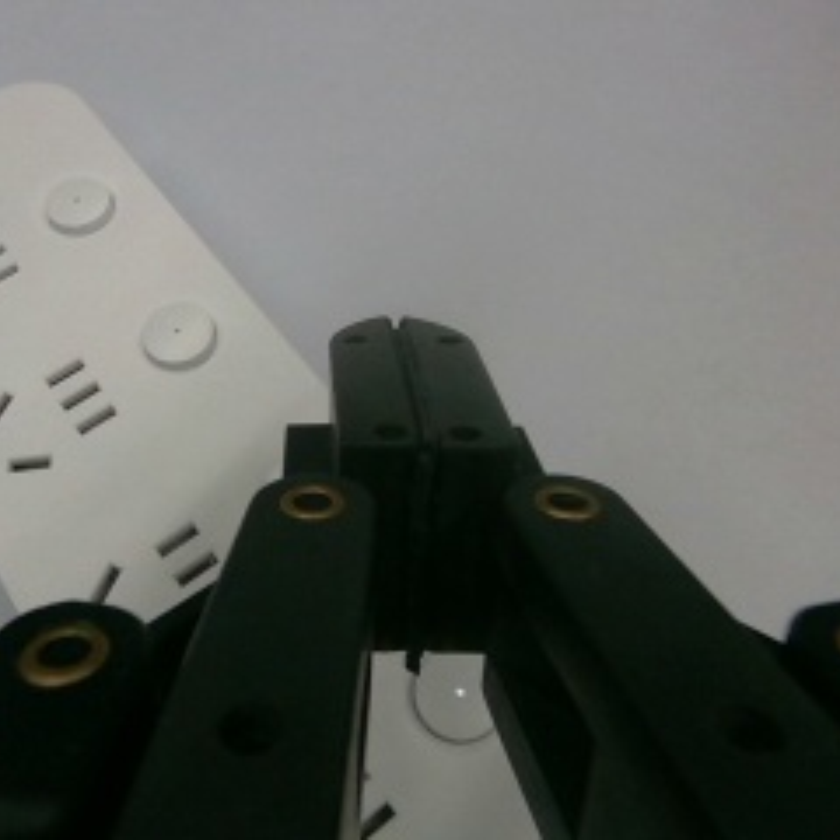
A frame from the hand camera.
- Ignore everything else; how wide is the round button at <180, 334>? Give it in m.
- 0.014 meters
